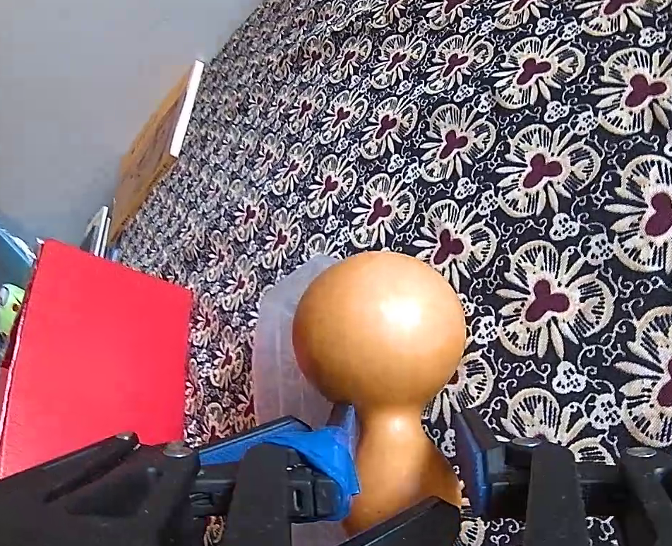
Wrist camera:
**Question:** How much deeper does the spot at pixel (3, 341) sit in the image than the spot at pixel (43, 32)? (Unit: inches) Round it.
**Answer:** 17 in

**Question:** Distance from camera to the spot at pixel (383, 12) minus distance to the spot at pixel (486, 169): what is it? (Unit: inches) Round it.
**Answer:** 4 in

**Question:** How far away does the spot at pixel (327, 66) sit from the point where this was shot? (Unit: inches) Round it.
**Answer:** 14 in

**Question:** If I'm looking through this camera, how far away is the spot at pixel (384, 492)? (Unit: inches) Round it.
**Answer:** 5 in

**Question:** What is the depth value of the spot at pixel (656, 320)? (Unit: inches) Round it.
**Answer:** 5 in

